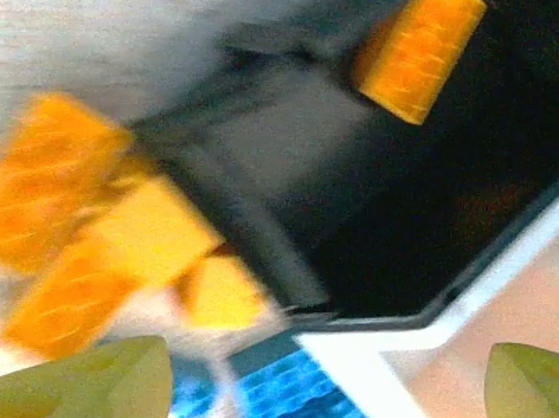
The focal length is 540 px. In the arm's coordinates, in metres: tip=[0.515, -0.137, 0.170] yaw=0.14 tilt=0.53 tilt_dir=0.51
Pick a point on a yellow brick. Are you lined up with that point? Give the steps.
Yellow brick: pixel (157, 233)
Where the gripper would land: (169, 182)
Gap right in the picture ≈ -0.006 m
Gap up in the picture ≈ -0.019 m
Picture right, in the arm's axes = (cos(yaw), sin(yaw)) = (cos(0.14), sin(0.14)) = (0.990, 0.140)
Picture up, in the arm's axes = (-sin(yaw), cos(yaw)) = (-0.140, 0.990)
Move = gap right × picture right + gap up × picture up = -0.006 × (0.990, 0.140) + (-0.019) × (-0.140, 0.990) = (-0.003, -0.020) m
New position = tip + move = (0.515, -0.137) + (-0.003, -0.020) = (0.512, -0.157) m
Distance to move = √((-0.003)² + (-0.020)²) = 0.02022 m
Lined up (within 0.02 m)? 0.02022 ≥ 0.02, so no
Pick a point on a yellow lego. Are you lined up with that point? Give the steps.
Yellow lego: pixel (408, 59)
Where the gripper would land: (169, 182)
Gap right in the picture ≈ 0.107 m
Gap up in the picture ≈ 0.040 m
Picture right, in the arm's axes = (cos(yaw), sin(yaw)) = (cos(0.14), sin(0.14)) = (0.990, 0.140)
Picture up, in the arm's axes = (-sin(yaw), cos(yaw)) = (-0.140, 0.990)
Move = gap right × picture right + gap up × picture up = 0.107 × (0.990, 0.140) + 0.040 × (-0.140, 0.990) = (0.100, 0.055) m
New position = tip + move = (0.515, -0.137) + (0.100, 0.055) = (0.615, -0.082) m
Distance to move = √(0.100² + 0.055²) = 0.114 m
Lined up (within 0.02 m)? 0.114 ≥ 0.02, so no
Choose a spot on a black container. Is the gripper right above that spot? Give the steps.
Black container: pixel (367, 215)
Where the gripper would land: (169, 182)
Gap right in the picture ≈ 0.098 m
Gap up in the picture ≈ -0.038 m
Picture right, in the arm's axes = (cos(yaw), sin(yaw)) = (cos(0.14), sin(0.14)) = (0.990, 0.140)
Picture up, in the arm's axes = (-sin(yaw), cos(yaw)) = (-0.140, 0.990)
Move = gap right × picture right + gap up × picture up = 0.098 × (0.990, 0.140) + (-0.038) × (-0.140, 0.990) = (0.102, -0.024) m
New position = tip + move = (0.515, -0.137) + (0.102, -0.024) = (0.617, -0.161) m
Distance to move = √(0.102² + (-0.024)²) = 0.105 m
Lined up (within 0.02 m)? 0.105 ≥ 0.02, so no
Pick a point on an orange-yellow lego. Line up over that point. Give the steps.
Orange-yellow lego: pixel (64, 313)
Where the gripper would land: (169, 182)
Gap right in the picture ≈ -0.041 m
Gap up in the picture ≈ -0.049 m
Picture right, in the arm's axes = (cos(yaw), sin(yaw)) = (cos(0.14), sin(0.14)) = (0.990, 0.140)
Picture up, in the arm's axes = (-sin(yaw), cos(yaw)) = (-0.140, 0.990)
Move = gap right × picture right + gap up × picture up = -0.041 × (0.990, 0.140) + (-0.049) × (-0.140, 0.990) = (-0.034, -0.054) m
New position = tip + move = (0.515, -0.137) + (-0.034, -0.054) = (0.481, -0.191) m
Distance to move = √((-0.034)² + (-0.054)²) = 0.064 m
Lined up to begin with (within 0.02 m)? 0.064 ≥ 0.02, so no
